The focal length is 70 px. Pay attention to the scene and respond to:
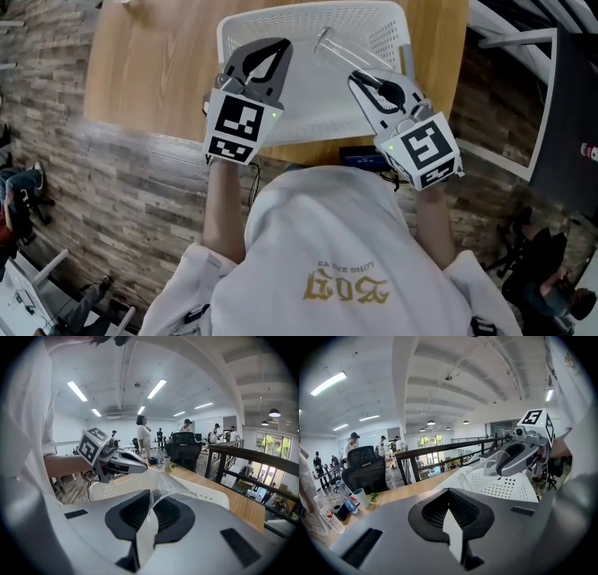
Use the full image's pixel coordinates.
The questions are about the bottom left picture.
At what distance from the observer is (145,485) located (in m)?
0.358

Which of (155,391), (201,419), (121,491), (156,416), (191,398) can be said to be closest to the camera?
(121,491)

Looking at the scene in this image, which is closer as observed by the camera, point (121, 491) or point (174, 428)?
point (121, 491)

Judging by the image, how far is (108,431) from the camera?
4515mm

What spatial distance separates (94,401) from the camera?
255.7cm

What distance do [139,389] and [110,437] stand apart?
153.55 inches

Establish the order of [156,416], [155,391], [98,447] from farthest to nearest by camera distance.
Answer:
[156,416] → [155,391] → [98,447]

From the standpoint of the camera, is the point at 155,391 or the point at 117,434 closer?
the point at 155,391

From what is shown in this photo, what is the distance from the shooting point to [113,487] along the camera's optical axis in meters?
0.262

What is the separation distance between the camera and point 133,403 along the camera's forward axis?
12.555 ft

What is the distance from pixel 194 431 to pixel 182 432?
4.736 m

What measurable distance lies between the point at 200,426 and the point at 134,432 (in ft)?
15.272

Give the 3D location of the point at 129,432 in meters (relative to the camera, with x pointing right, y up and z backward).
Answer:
(-1.423, 1.711, -5.006)

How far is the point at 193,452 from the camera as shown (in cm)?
88.2

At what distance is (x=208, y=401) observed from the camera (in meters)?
3.071

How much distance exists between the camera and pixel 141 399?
3539 millimetres

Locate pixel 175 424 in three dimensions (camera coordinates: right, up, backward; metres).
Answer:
(2.025, 2.432, -5.237)

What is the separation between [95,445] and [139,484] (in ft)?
0.930

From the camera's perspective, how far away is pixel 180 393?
2866 mm

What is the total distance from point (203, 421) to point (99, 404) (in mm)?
6303

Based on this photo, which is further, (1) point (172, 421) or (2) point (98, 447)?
(1) point (172, 421)

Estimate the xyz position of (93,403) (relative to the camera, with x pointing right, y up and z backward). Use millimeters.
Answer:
(-2969, 2744, -2714)

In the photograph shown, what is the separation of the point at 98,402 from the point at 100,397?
474 mm
